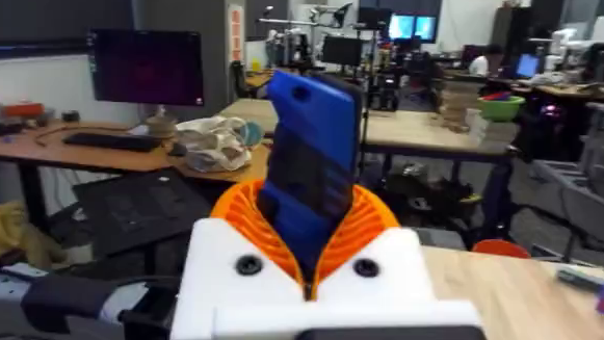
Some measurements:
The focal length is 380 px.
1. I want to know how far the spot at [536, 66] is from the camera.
The spot at [536, 66] sits about 443.8 cm away.
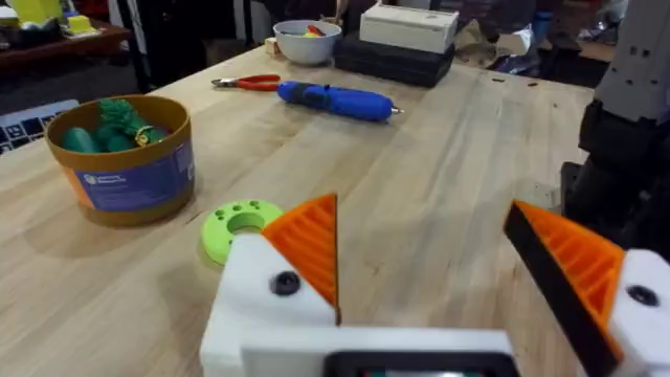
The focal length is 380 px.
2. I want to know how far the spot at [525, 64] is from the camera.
The spot at [525, 64] sits about 121.8 cm away.
